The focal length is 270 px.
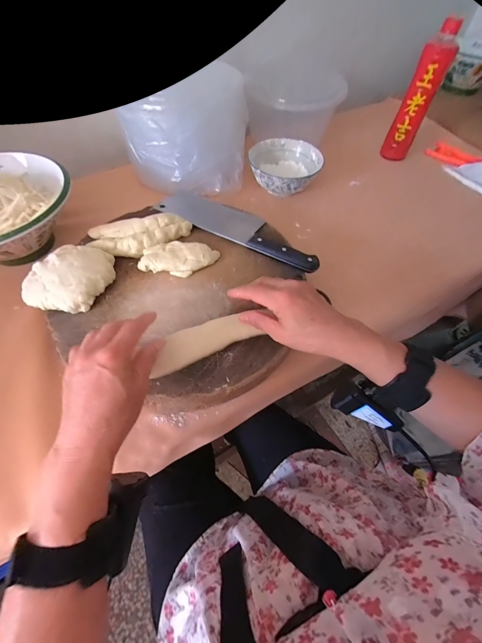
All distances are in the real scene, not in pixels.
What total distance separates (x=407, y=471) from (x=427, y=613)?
3.110ft

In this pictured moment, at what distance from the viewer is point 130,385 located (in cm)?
23.0

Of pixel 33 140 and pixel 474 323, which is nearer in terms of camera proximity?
pixel 33 140

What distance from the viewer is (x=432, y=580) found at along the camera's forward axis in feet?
0.576

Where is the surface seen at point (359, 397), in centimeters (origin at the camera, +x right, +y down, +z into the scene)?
(13.1, 8.4, 29.8)

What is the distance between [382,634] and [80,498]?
211mm

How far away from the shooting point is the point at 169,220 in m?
0.418

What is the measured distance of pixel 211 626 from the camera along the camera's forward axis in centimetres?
24.4

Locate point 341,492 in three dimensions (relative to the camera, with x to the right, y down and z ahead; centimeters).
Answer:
(12.6, 21.4, 33.6)

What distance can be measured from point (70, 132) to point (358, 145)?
2.264 feet

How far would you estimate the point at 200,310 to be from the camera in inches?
14.28

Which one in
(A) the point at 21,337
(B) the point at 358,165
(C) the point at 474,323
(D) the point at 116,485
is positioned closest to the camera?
(D) the point at 116,485

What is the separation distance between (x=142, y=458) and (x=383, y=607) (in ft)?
0.804

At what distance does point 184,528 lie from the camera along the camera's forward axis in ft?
1.406

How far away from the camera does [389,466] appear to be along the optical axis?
0.911 metres

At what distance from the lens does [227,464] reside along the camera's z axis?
907 mm

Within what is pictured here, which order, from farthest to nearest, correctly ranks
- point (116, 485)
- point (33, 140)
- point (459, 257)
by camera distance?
point (459, 257)
point (33, 140)
point (116, 485)

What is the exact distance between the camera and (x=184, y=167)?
501 mm

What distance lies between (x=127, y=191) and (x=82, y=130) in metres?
0.149

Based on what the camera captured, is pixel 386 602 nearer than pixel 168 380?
Yes

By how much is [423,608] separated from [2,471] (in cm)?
39.7

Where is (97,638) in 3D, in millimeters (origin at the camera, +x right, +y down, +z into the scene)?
(-97, 216, 183)

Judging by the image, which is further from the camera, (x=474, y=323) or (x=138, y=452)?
(x=474, y=323)
